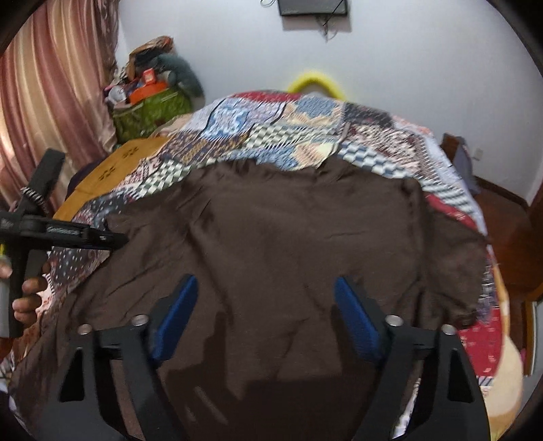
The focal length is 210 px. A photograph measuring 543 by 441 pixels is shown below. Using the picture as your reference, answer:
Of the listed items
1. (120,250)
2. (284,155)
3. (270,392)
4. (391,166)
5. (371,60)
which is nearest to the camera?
(270,392)

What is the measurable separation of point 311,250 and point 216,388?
134 mm

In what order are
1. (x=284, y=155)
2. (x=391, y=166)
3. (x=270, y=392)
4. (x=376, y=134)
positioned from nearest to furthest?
(x=270, y=392) → (x=391, y=166) → (x=284, y=155) → (x=376, y=134)

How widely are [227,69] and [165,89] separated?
1.568 ft

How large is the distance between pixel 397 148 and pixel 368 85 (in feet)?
3.117

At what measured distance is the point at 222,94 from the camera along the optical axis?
134.4 cm

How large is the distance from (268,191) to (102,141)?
1796 mm

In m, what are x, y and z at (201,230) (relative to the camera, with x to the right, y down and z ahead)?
(-0.066, 0.005, 0.211)

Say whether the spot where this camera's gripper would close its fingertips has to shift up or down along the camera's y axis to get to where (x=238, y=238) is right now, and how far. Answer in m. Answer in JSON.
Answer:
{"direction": "up", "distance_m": 0.024}

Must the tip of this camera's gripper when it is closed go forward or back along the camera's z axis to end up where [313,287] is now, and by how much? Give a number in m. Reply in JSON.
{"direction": "forward", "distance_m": 0.028}

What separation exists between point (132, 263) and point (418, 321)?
9.90 inches

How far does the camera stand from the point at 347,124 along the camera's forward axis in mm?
465

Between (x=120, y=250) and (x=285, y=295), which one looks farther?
(x=120, y=250)

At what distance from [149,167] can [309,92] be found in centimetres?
112.6

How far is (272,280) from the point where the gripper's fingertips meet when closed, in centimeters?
3.9

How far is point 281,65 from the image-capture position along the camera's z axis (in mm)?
1060

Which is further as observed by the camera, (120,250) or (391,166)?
(391,166)

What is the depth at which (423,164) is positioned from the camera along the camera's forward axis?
1.068 ft

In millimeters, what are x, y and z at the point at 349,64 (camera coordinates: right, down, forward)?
(499, -957, 898)

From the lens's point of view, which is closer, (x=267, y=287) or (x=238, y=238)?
(x=267, y=287)

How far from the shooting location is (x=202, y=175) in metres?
0.295

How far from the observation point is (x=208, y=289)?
0.535ft

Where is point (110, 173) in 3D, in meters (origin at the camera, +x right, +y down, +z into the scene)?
(-0.557, -0.186, 0.586)

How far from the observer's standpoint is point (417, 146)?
0.371m

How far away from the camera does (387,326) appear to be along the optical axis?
64 mm

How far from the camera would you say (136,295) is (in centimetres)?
15.0

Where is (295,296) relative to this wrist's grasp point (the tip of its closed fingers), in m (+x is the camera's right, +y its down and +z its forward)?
(0.022, 0.019, 0.026)
